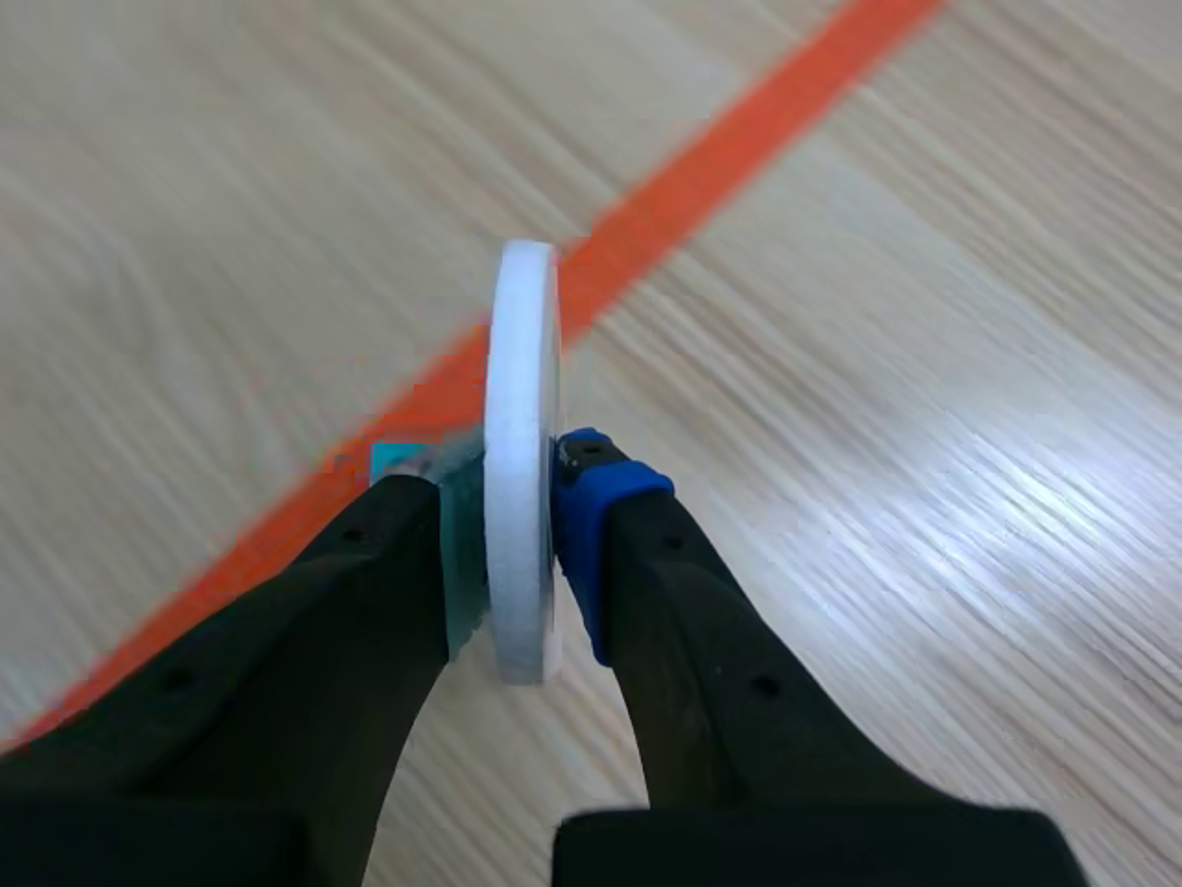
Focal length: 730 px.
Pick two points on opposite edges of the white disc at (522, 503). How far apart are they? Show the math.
True span ≈ 6.7 cm
Opposite edges: (522, 241), (522, 682)
Span in the image = 682 − 241 = 441 px
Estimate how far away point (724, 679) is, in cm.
6.7
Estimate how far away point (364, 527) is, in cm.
9.6
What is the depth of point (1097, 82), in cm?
21.3
